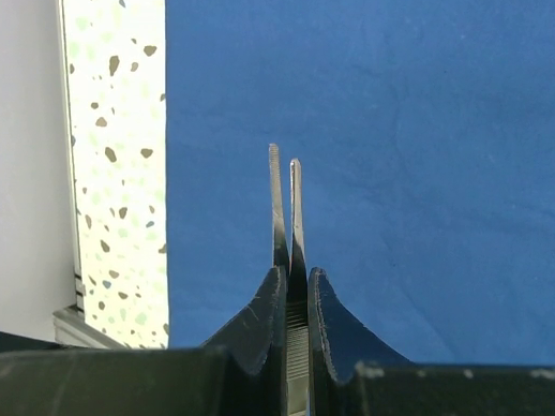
| d_depth(the spot at pixel (205, 284), the spot at pixel (118, 411)) (cm) | 44.1 |
| the spot at pixel (371, 199) depth estimate (cm) | 34.3 |
| the spot at pixel (42, 153) range from camera (cm) | 57.5 |
| depth of the spot at pixel (21, 166) (cm) | 55.8 |
| distance from camera to the spot at pixel (423, 87) (cm) | 30.2 |
| camera range to the spot at pixel (4, 5) (cm) | 49.6 |
